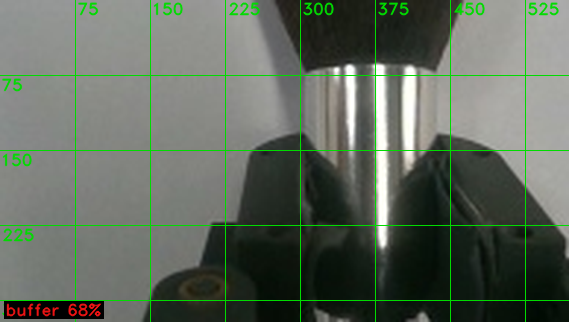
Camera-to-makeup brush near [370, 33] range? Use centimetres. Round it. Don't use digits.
Nine centimetres.
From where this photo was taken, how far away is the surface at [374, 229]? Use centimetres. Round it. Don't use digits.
Nine centimetres.
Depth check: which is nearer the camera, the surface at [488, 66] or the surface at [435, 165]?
The surface at [435, 165].
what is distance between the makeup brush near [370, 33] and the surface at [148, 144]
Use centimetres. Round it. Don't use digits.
Five centimetres.
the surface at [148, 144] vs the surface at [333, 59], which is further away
The surface at [148, 144].
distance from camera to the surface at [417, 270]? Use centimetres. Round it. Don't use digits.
Nine centimetres.
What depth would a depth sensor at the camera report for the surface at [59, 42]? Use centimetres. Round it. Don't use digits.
Twelve centimetres.
